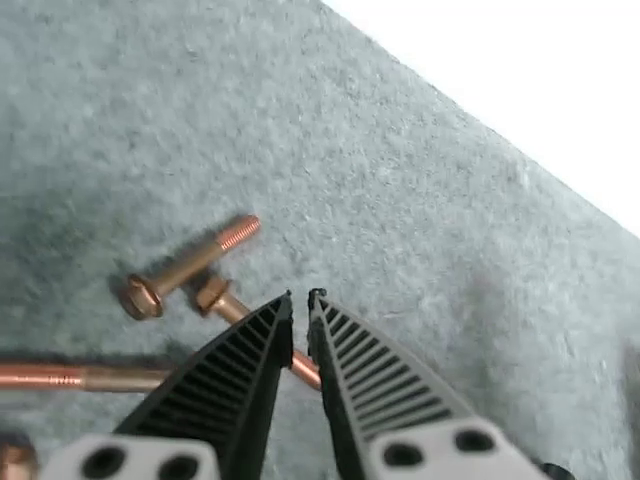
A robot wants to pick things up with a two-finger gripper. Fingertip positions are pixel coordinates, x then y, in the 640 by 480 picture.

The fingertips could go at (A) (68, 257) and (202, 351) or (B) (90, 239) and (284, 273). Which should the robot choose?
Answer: A

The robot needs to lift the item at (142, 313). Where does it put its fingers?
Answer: [[119, 326], [255, 205]]

